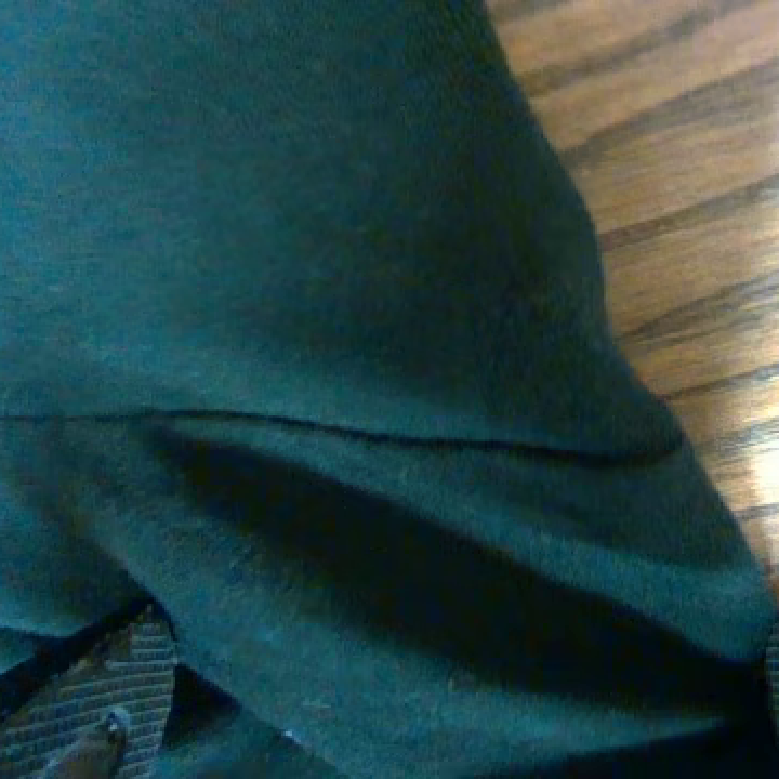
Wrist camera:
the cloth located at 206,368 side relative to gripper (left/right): left
